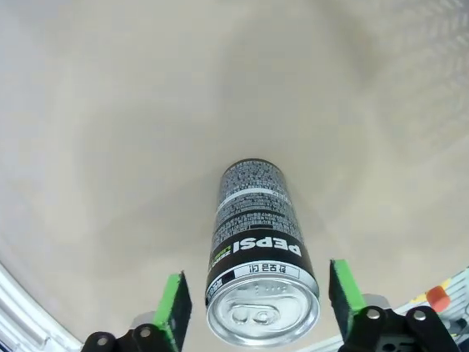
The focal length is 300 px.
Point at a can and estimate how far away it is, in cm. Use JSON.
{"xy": [262, 289], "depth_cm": 12.0}
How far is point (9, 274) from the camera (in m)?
0.302
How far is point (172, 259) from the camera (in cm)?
28.9
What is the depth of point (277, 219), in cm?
15.4
